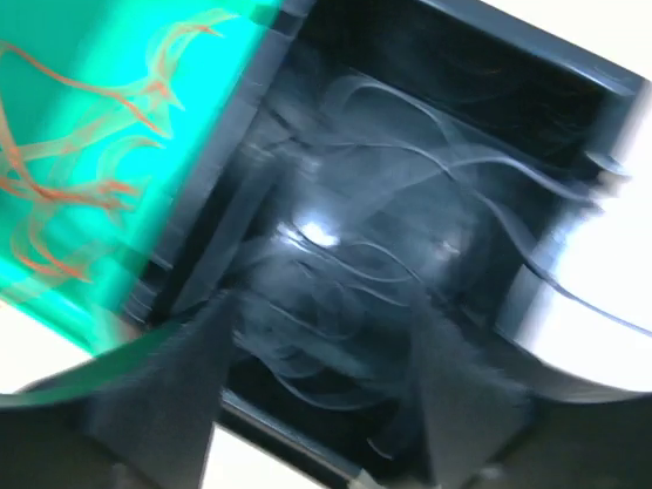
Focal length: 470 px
Camera-to-pixel (168, 351) range? Use m. Answer in JSON.
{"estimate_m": 0.094}
Please give distance of pixel (386, 34) from pixel (506, 184). Use m. Answer in JSON.
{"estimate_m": 0.085}
Distance from pixel (644, 21) to pixel (591, 65)? Use m. Answer in JSON.
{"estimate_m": 0.109}
does pixel (506, 184) sit further than 0.09 metres away from the lens
Answer in JSON.
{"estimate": true}
